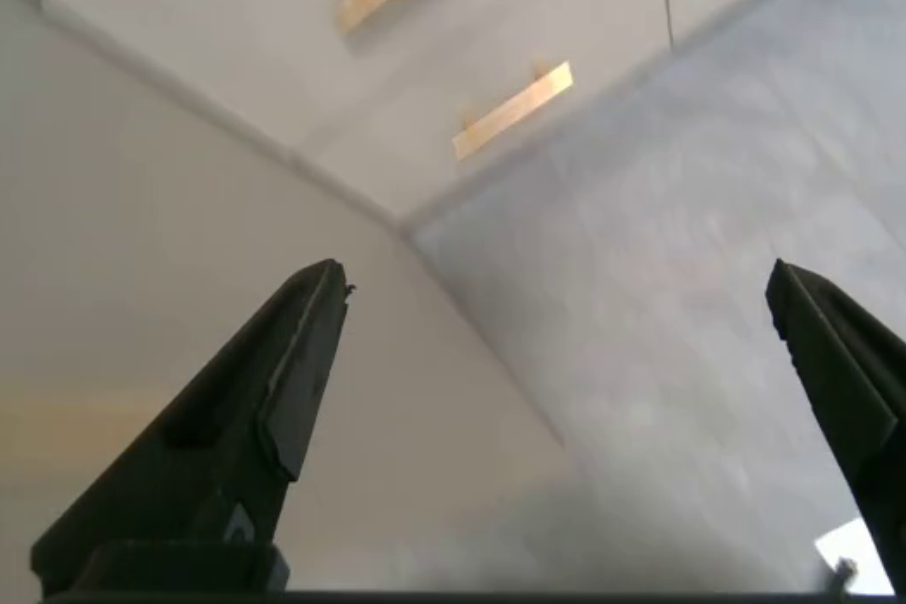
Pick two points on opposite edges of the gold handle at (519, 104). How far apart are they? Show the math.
Actual size ~ 15.6 cm
Endpoints: (455, 149), (570, 71)
Apparent size = sqrt((570 - 455)**2 + (149 - 71)**2) = 139 px
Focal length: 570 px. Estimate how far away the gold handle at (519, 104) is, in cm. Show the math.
Distance = focal length * actual size / apparent size = 570 * 15.6 / 139 = 64.0 cm
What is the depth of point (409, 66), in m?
0.52
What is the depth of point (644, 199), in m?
0.76
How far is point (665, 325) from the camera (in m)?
0.72
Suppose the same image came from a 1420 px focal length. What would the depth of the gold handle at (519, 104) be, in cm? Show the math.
Distance = focal length * actual size / apparent size = 1420 * 15.6 / 139 = 159.4 cm
